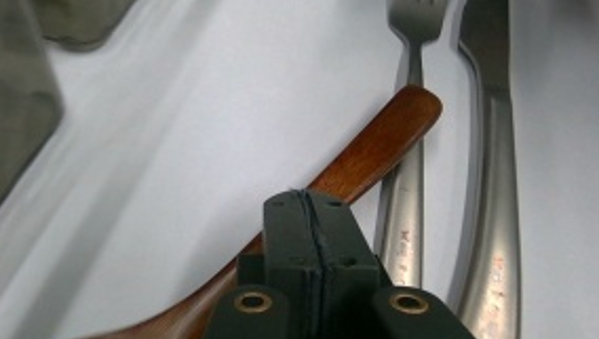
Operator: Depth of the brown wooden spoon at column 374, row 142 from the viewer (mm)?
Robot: 143 millimetres.
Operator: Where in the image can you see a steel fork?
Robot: column 420, row 11
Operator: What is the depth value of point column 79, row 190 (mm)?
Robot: 129 millimetres.
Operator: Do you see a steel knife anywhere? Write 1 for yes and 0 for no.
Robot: 1
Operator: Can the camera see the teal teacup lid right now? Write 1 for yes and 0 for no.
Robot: 0
